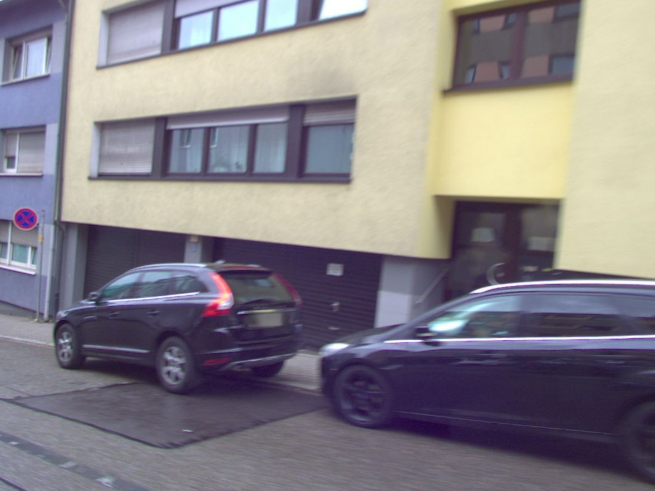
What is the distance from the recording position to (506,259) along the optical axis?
9239mm

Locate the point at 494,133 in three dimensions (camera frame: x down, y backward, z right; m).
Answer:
(-1.61, -8.37, 2.47)

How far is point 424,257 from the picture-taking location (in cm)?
903

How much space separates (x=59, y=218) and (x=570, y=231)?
12.8 metres

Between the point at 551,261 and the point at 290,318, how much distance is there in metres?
4.37

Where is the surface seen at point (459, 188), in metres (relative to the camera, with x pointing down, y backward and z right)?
(-0.84, -8.62, 2.02)

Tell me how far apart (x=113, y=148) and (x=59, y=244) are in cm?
317

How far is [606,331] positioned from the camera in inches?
174

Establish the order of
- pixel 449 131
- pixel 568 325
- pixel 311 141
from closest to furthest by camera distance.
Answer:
1. pixel 568 325
2. pixel 449 131
3. pixel 311 141

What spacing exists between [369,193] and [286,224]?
1.81 m

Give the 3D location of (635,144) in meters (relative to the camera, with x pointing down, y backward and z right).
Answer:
(-1.19, -6.95, 3.74)

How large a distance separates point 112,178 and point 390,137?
773 centimetres

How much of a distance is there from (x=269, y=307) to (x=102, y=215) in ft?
27.0

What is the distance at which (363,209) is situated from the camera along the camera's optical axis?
30.2ft

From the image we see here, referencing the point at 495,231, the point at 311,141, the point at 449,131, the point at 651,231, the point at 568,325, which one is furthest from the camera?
the point at 311,141

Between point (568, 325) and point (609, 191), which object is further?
point (609, 191)

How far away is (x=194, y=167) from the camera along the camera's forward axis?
41.2 ft

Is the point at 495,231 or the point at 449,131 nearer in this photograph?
the point at 449,131

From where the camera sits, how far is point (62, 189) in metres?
14.7

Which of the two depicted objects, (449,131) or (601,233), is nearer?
(601,233)

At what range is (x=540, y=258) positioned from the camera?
29.4 ft

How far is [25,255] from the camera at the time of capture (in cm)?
1659

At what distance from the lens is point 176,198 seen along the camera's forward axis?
1197 cm
